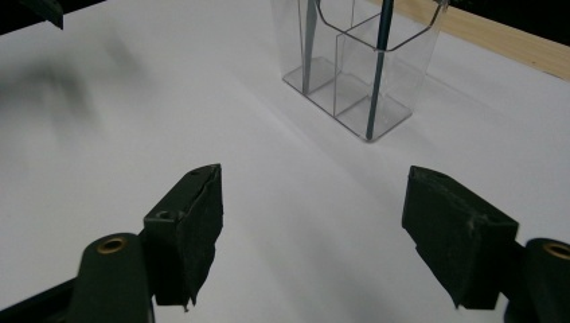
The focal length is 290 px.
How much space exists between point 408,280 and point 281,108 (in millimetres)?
183

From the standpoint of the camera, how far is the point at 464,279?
0.229ft

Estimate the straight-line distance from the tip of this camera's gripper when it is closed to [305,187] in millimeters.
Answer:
115

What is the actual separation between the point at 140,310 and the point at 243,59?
0.332 m

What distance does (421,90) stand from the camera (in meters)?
0.281

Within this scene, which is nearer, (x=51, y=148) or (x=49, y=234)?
(x=49, y=234)

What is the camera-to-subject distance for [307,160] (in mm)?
242

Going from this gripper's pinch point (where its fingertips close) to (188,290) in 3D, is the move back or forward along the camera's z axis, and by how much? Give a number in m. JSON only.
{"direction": "back", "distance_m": 0.042}

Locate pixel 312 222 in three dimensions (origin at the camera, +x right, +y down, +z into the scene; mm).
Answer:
(20, 44, 208)

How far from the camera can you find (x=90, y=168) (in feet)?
0.877

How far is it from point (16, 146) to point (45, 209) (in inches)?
4.21

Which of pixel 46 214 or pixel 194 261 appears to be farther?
pixel 46 214

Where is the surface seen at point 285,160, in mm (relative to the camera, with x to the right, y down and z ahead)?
(1, 0, 245)

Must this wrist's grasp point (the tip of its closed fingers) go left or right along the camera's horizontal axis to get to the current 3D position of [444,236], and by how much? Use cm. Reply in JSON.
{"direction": "right", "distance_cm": 3.3}

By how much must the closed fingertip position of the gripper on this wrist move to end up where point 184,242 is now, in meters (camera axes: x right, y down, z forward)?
(-0.032, 0.013, -0.044)

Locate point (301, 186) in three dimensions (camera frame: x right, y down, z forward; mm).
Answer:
(13, 19, 228)

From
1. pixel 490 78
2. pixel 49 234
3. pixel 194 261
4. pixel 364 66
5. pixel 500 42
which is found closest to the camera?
pixel 194 261

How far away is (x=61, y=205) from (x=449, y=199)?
0.949ft

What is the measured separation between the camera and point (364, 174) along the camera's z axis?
22.8cm

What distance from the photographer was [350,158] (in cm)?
23.9

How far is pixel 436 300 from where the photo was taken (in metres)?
0.169

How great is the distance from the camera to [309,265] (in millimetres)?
190

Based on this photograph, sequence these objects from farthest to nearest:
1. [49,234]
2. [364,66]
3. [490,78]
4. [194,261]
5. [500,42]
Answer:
[500,42] > [490,78] > [49,234] > [364,66] > [194,261]

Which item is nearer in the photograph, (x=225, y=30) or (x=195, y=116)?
(x=195, y=116)

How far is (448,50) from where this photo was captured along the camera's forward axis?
31.8cm

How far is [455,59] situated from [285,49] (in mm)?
181

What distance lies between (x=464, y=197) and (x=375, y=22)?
185 mm
